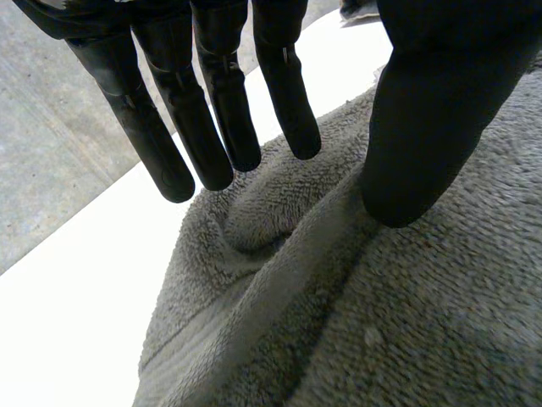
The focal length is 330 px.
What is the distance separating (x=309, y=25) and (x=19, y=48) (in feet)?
1.995

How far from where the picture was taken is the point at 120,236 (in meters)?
0.366

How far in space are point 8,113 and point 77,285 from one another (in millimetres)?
343

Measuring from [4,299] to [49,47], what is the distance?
379mm

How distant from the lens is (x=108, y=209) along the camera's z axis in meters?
0.481

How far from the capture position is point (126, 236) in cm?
35.7

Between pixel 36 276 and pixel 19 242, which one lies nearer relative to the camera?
pixel 36 276

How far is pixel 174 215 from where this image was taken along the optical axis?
0.336 meters

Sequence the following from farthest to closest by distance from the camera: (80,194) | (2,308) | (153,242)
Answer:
(80,194)
(2,308)
(153,242)

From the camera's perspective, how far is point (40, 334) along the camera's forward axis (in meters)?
0.285

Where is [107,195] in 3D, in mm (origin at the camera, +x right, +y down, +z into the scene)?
(-277, -18, 556)

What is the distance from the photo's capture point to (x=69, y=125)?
54.4cm

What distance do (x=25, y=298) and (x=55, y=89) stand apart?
0.337m

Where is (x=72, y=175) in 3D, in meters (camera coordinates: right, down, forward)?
(-0.336, -0.051, 0.557)

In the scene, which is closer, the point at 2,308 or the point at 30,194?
the point at 2,308

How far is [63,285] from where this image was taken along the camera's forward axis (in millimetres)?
343

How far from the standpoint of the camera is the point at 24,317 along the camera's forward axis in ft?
1.087

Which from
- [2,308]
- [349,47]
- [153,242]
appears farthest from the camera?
[349,47]

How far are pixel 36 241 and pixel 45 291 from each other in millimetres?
231

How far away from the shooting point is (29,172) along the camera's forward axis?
1.706ft

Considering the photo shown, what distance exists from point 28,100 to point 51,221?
19.3cm

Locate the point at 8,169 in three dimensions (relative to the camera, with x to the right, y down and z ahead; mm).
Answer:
(-403, -57, 503)

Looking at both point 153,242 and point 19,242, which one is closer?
point 153,242
